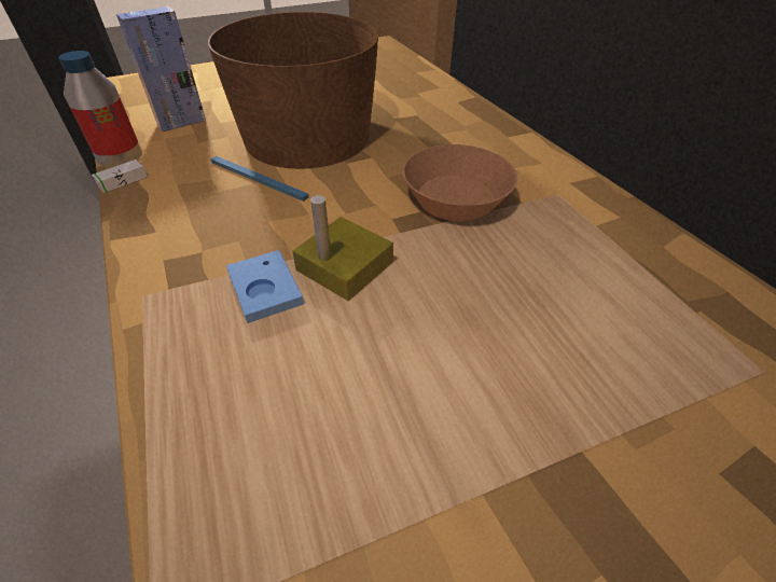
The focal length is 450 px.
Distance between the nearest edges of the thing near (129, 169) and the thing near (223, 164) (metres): 0.08
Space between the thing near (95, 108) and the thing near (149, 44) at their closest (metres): 0.05
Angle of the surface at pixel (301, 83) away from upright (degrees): 5
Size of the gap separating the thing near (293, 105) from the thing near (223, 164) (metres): 0.03
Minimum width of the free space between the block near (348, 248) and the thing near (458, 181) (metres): 0.07
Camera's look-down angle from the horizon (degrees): 46
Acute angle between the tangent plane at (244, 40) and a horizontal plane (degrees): 85
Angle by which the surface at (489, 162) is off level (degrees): 61
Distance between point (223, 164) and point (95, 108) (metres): 0.14
